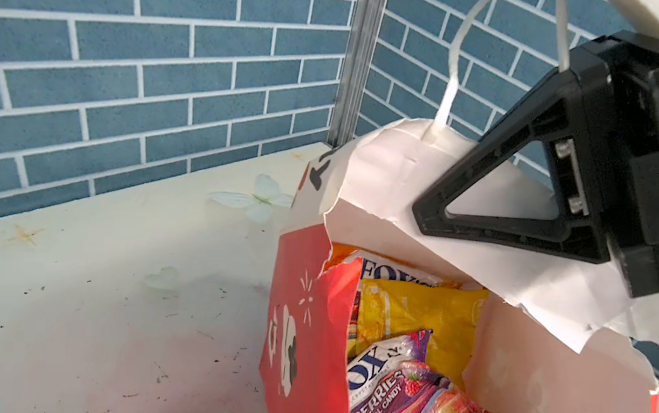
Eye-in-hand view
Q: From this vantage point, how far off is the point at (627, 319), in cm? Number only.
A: 17.2
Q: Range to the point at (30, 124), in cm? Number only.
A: 49.1
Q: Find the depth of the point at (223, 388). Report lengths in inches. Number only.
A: 14.6
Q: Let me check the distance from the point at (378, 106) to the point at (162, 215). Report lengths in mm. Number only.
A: 421
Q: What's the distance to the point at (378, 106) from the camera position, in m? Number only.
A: 0.794
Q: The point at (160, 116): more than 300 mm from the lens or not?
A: Yes.
